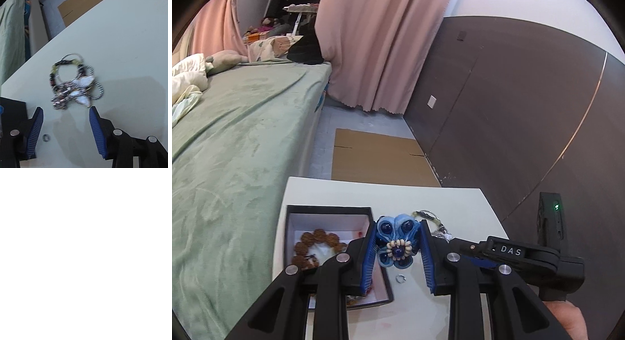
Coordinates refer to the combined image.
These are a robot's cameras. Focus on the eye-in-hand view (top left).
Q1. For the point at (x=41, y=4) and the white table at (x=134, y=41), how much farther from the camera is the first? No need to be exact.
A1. 109 centimeters.

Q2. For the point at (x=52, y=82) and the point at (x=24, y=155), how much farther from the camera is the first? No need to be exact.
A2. 14 centimeters.

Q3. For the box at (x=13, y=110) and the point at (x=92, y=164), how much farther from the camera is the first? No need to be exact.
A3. 6 centimeters.

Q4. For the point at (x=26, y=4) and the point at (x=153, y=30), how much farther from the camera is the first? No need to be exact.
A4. 67 centimeters.

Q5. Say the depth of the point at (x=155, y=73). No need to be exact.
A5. 12 centimeters.

